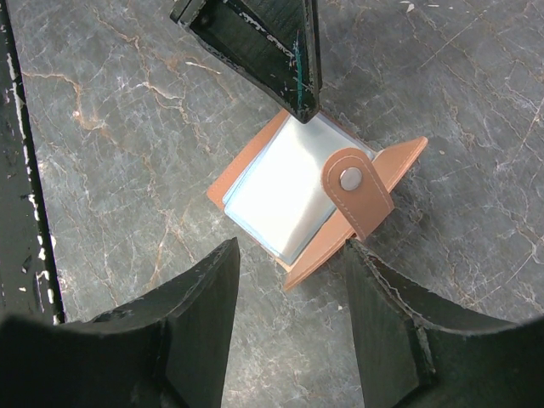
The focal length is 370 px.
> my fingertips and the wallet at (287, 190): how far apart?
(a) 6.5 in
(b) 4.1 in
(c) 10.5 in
b
